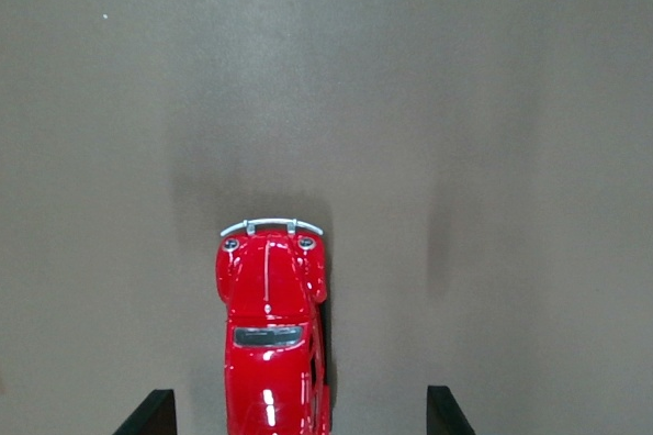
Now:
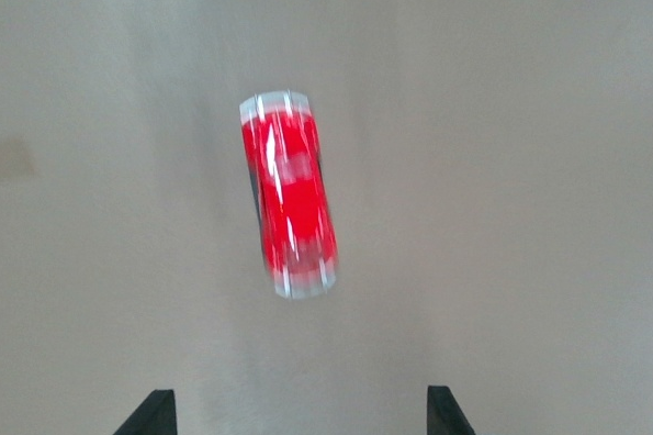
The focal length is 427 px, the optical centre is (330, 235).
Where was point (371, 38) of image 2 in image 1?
[453, 274]
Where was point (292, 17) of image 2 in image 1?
[344, 237]
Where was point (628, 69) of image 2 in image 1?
out of view
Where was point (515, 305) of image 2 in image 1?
out of view
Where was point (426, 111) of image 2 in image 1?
[517, 376]
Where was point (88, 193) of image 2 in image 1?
[59, 425]
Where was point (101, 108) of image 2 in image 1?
[84, 329]
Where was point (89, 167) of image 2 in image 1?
[63, 395]
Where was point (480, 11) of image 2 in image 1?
[629, 246]
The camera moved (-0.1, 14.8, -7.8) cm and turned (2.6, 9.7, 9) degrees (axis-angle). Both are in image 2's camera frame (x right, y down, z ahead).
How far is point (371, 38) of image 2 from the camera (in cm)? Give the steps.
Match in image 1: (453, 274)
Lens distortion: small
Corrected for the turn = (453, 274) rotated by (-2.6, -9.7, -9) degrees = (384, 278)
Parallax in y = 278 - 38 = 240 px
Pixels from centre = 278 - 235 = 43 px
Depth = (focal length * move down - pixels from centre * move ahead) / parallax = (427 * 14.8 - 43 * (-7.8)) / 240 = (6319.6 - (-335.4)) / 240 = 6655 / 240 = 27.7 cm
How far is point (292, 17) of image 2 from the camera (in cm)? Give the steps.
Match in image 1: (344, 237)
Lens distortion: small
Corrected for the turn = (344, 237) rotated by (-2.6, -9.7, -9) degrees = (273, 260)
Parallax in y = 260 - 17 = 243 px
Pixels from centre = 260 - 235 = 25 px
Depth = (focal length * move down - pixels from centre * move ahead) / parallax = (427 * 14.8 - 25 * (-7.8)) / 243 = (6319.6 - (-195)) / 243 = 6514.6 / 243 = 26.8 cm
